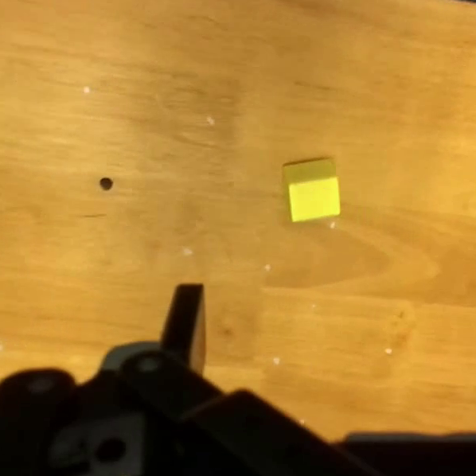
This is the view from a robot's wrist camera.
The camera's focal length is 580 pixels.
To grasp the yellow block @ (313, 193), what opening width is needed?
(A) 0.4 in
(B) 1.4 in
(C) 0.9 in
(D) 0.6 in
(B)
